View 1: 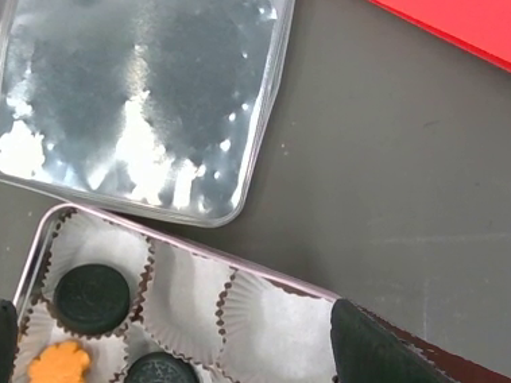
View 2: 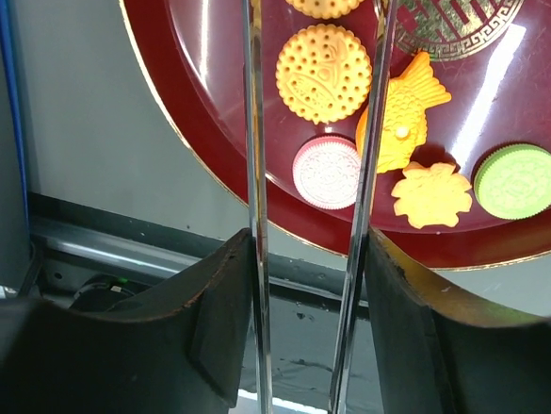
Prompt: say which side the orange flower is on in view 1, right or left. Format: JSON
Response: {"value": "left"}

